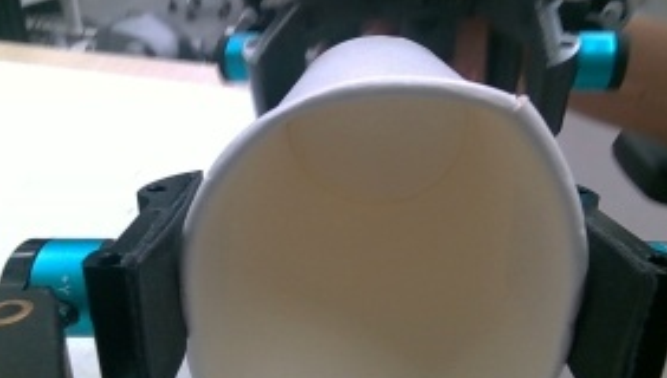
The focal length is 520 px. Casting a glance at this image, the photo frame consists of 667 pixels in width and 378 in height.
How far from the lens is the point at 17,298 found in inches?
2.67

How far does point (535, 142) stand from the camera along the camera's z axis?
0.077 metres

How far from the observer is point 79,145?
1.319ft

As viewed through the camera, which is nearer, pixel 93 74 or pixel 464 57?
pixel 464 57

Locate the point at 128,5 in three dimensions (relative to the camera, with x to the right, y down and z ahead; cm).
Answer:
(-126.0, -112.6, 313.1)

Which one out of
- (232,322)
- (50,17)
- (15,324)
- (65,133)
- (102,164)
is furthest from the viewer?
(50,17)

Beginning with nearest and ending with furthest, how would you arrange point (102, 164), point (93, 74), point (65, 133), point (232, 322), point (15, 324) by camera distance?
point (15, 324) < point (232, 322) < point (102, 164) < point (65, 133) < point (93, 74)

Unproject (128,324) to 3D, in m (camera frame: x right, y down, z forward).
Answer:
(-0.028, 0.019, 0.070)

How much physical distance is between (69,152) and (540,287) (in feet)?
1.283

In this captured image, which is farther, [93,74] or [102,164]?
[93,74]

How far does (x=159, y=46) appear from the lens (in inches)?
87.77

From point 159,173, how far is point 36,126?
5.30 inches

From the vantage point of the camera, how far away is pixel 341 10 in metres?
0.189

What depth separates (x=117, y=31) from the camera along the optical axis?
2.316m

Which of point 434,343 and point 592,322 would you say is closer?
point 592,322

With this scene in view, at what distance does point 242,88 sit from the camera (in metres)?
0.531

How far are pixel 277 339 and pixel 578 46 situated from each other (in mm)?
103

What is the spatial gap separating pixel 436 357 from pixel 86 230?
0.898 ft

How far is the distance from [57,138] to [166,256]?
0.389m

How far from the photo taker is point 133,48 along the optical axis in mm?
2230

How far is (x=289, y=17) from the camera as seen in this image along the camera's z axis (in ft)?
0.569

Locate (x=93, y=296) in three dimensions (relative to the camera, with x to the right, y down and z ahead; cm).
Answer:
(-3.4, 1.5, 7.0)

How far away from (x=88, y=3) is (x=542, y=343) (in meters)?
3.557
